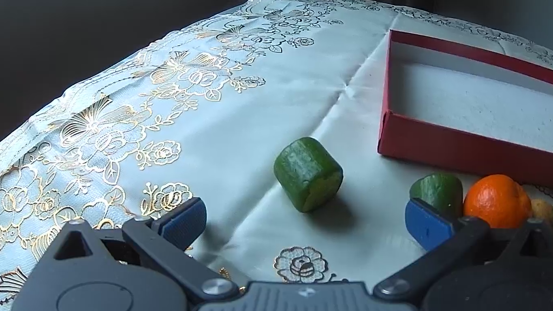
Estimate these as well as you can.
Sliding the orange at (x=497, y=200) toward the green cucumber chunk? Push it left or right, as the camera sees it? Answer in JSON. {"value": "left"}
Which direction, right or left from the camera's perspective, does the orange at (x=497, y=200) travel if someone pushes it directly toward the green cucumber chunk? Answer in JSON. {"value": "left"}
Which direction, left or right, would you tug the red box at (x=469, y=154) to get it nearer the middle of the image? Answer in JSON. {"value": "left"}
